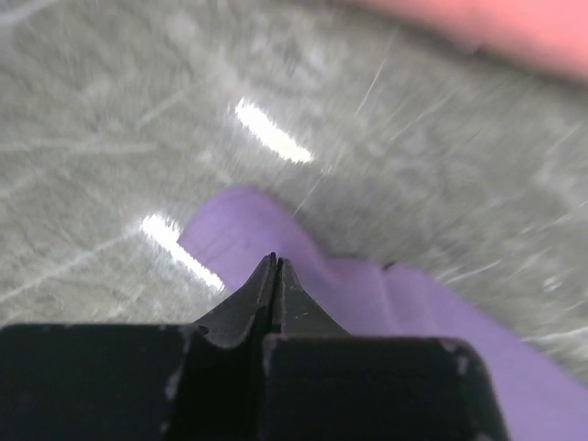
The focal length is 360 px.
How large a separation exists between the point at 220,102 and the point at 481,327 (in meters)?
0.189

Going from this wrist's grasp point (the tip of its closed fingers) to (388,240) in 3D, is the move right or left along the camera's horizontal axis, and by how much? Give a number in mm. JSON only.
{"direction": "right", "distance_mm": 58}

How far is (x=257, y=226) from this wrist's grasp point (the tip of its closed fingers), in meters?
0.042

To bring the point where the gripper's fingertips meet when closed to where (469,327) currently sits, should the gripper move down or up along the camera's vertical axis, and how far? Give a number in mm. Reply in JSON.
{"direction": "down", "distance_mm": 41}

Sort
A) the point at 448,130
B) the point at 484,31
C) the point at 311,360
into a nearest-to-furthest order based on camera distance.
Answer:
the point at 311,360
the point at 484,31
the point at 448,130

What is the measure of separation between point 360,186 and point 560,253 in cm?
11.9

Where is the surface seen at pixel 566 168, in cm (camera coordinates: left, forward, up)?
(-14.9, 19.4, 3.0)

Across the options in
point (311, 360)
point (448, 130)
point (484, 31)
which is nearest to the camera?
point (311, 360)

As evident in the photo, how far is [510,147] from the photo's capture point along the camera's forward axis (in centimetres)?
19.2

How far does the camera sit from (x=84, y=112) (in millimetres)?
190

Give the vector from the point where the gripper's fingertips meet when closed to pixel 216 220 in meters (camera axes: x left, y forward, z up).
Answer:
(0.034, 0.041, 0.019)

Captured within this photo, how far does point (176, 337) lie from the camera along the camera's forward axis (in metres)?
0.034

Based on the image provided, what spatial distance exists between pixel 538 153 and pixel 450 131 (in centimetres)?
5.0

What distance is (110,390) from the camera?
3.0 centimetres

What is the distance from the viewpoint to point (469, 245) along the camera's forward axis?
0.650 feet

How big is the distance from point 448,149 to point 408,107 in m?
0.032

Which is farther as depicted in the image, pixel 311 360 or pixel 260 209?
pixel 260 209

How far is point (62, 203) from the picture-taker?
195 millimetres

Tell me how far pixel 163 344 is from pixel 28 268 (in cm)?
21.6

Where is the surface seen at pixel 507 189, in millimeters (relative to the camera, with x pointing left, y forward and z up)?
(-117, 195, 18)

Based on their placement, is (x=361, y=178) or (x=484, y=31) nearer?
(x=484, y=31)

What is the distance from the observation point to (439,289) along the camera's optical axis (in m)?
0.198

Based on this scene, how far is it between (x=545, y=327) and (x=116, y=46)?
28.2 cm

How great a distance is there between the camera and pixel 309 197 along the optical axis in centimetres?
19.5

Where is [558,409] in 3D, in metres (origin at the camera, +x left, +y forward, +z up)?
(-0.151, 0.202, -0.106)

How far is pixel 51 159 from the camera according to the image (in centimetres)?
19.3
